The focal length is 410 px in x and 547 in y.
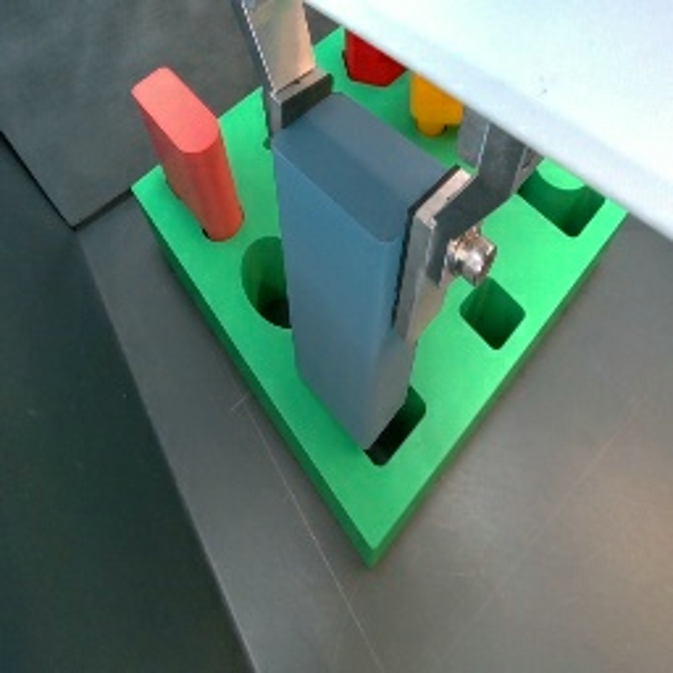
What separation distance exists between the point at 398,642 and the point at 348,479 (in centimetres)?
7.3

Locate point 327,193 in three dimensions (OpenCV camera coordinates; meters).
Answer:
(0.000, -0.033, 0.125)

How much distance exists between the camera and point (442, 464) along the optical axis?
20.3 cm

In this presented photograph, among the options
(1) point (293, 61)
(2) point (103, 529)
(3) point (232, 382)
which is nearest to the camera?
(1) point (293, 61)

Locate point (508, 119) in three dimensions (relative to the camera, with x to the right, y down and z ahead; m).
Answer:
(0.030, -0.028, 0.069)

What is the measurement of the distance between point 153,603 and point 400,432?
14.7cm

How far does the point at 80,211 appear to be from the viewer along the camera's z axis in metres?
0.324

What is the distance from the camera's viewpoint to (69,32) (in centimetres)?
30.4

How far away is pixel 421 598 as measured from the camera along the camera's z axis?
0.214 m

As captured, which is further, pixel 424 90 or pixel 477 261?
pixel 424 90

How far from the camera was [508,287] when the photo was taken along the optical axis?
226 millimetres

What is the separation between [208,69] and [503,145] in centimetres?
32.1

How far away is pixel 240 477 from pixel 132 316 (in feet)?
0.407

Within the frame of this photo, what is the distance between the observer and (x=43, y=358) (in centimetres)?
20.5

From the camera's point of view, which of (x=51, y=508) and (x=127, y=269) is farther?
(x=127, y=269)

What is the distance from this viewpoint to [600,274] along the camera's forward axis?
0.932 ft

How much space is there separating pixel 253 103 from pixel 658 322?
0.975 ft

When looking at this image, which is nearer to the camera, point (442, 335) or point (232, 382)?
point (442, 335)

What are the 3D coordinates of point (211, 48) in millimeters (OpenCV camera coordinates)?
(-99, -184, 345)

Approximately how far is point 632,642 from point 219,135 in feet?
0.924

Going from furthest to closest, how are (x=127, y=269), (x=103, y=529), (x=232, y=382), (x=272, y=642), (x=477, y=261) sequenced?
1. (x=127, y=269)
2. (x=232, y=382)
3. (x=272, y=642)
4. (x=103, y=529)
5. (x=477, y=261)

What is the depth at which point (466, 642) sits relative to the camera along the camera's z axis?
0.205 m

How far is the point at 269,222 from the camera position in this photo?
0.254 metres
